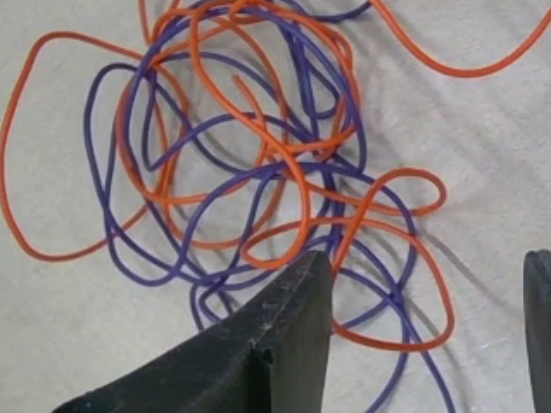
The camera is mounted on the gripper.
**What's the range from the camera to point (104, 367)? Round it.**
11 inches or so.

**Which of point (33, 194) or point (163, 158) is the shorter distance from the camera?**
Looks like point (163, 158).

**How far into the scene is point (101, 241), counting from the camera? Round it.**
Around 10 inches.

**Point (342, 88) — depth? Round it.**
The depth is 8 inches.

